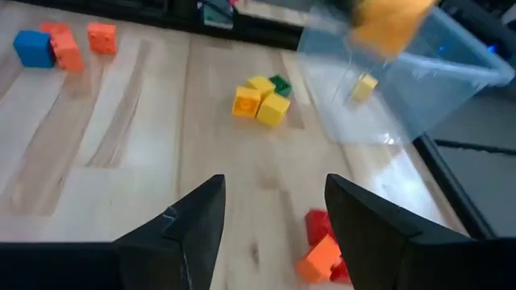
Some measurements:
Do we move right or left to line up with the orange block at (101, 31)? Tell me briefly.
=> I'd say left.
Would a 37 centimetres advance of the TCP along its approach vector fall short of the plain yellow cube block at (260, 83)?
=> no
How far ahead along the tool axis is the orange block at (101, 31) from the TCP, in cm? Tell me briefly.
=> Roughly 27 centimetres.
Looking through the gripper camera, what's the vertical distance between the gripper's aim line and the orange block at (101, 31), in cm? Tell me briefly.
=> A correction of 7 centimetres up.
